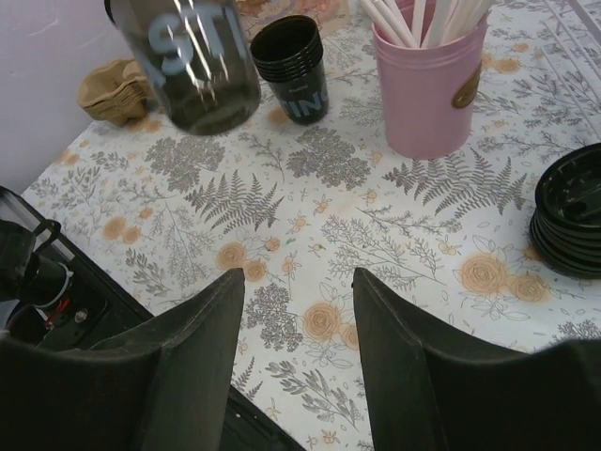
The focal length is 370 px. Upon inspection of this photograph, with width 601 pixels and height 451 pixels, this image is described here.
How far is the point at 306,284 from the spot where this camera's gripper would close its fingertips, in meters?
0.276

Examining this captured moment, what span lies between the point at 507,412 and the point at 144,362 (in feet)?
0.173

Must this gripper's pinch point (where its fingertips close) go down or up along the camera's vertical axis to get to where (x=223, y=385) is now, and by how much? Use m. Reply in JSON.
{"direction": "down", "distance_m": 0.030}

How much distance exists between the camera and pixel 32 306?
51.5cm

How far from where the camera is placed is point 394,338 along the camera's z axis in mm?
85

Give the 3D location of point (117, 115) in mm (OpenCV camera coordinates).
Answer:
(-316, -198, 632)

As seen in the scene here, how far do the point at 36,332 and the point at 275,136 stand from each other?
1.414 ft

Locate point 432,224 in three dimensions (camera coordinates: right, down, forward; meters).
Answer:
(0.147, -0.006, 0.412)

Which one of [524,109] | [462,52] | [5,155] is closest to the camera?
[462,52]

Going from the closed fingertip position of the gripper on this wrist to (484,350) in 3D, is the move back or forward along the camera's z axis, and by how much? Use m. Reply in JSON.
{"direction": "back", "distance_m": 0.079}

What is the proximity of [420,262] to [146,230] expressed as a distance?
1.245 ft

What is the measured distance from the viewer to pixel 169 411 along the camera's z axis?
0.069 metres

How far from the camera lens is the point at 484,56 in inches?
19.88

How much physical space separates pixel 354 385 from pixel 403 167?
26.1cm

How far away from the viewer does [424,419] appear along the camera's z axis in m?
0.065

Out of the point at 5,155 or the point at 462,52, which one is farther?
the point at 5,155

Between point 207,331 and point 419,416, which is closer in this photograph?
point 419,416

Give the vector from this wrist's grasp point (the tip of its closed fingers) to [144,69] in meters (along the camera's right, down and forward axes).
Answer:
(-0.096, -0.119, 0.079)

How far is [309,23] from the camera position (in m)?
0.457

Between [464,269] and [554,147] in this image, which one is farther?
[554,147]

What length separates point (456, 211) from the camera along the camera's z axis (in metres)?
0.410

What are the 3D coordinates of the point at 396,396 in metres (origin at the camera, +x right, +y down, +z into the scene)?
(0.022, 0.038, 0.083)

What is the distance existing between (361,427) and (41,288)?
43.4 centimetres

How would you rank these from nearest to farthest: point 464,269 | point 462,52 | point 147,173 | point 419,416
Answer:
1. point 419,416
2. point 462,52
3. point 464,269
4. point 147,173

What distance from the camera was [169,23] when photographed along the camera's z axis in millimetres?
212

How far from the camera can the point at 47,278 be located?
486mm

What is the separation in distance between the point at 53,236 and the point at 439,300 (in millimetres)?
567
